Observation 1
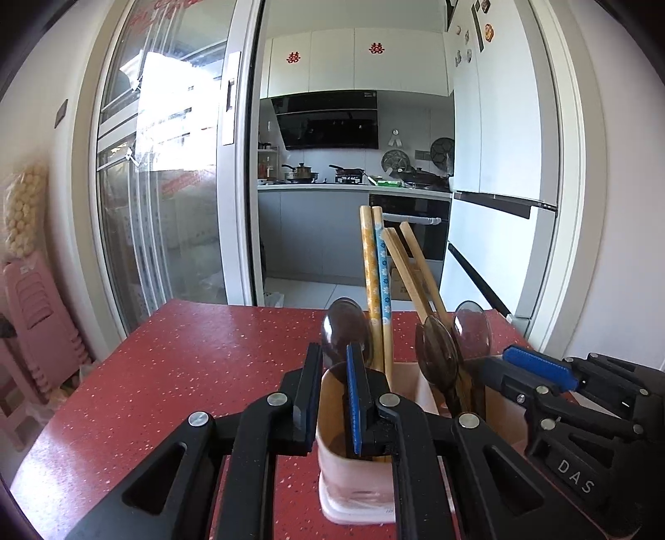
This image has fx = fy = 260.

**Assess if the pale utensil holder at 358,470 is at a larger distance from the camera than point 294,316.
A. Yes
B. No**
B

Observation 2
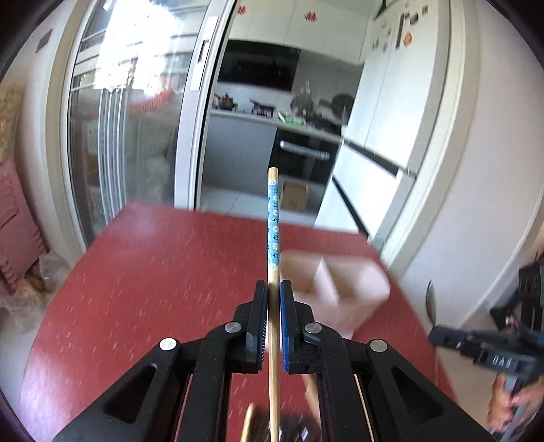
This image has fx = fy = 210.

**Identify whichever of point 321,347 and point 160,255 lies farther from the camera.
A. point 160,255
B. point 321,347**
A

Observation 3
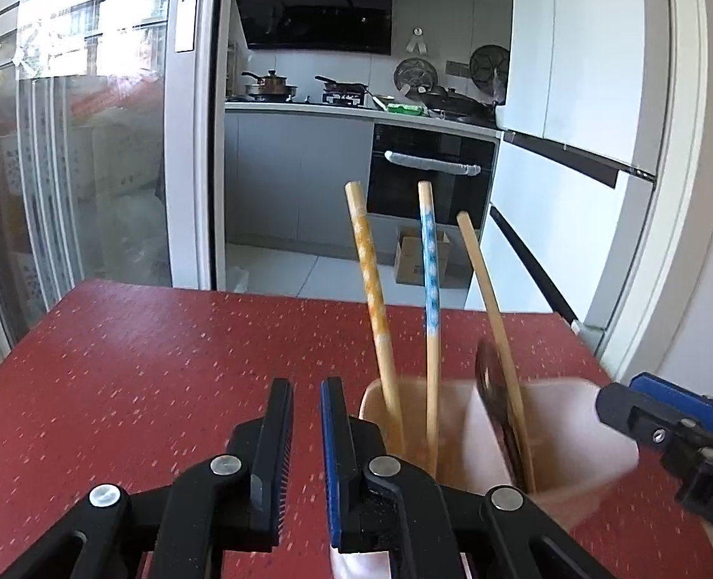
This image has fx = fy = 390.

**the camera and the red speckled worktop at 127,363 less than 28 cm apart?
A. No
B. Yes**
A

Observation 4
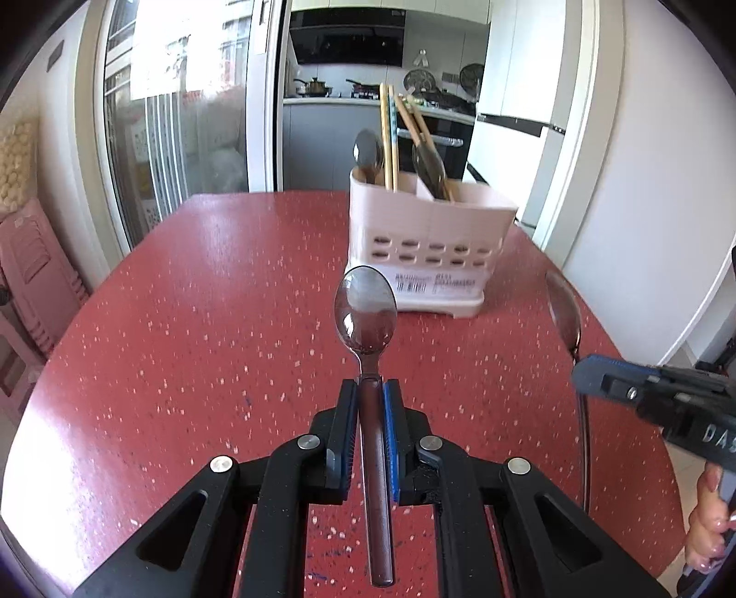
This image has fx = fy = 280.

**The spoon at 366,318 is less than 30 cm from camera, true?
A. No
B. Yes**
B

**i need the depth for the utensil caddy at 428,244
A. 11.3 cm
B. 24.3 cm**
B

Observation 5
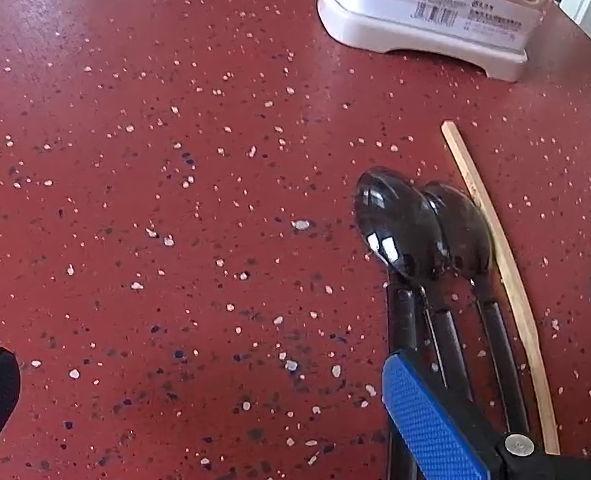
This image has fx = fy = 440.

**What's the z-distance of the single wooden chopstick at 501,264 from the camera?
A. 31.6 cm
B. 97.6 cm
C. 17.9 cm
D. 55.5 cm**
C

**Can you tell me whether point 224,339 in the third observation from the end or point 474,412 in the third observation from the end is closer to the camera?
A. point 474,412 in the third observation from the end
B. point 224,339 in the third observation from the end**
A

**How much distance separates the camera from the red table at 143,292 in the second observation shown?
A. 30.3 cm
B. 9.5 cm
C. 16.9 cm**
A

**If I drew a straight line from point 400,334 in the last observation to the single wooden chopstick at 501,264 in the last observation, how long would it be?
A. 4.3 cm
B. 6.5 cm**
B

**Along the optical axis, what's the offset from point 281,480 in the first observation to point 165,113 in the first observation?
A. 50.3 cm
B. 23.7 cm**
B

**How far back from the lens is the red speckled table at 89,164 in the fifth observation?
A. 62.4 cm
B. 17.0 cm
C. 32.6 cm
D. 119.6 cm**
B

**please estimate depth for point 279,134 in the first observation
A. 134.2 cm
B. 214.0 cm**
B

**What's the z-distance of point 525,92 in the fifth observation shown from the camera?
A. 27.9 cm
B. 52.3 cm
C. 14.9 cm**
A

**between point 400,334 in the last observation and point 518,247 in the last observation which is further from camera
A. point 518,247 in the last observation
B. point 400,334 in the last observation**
A

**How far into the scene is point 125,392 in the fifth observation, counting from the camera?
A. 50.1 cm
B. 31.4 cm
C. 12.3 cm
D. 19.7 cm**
C

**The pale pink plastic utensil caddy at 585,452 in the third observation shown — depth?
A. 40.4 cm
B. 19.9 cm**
B

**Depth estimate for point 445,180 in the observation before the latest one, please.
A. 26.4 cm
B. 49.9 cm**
A

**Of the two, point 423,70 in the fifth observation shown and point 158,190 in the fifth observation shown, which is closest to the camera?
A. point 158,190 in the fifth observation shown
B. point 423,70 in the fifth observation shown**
A

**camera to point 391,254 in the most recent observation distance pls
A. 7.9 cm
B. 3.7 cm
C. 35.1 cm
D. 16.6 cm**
D

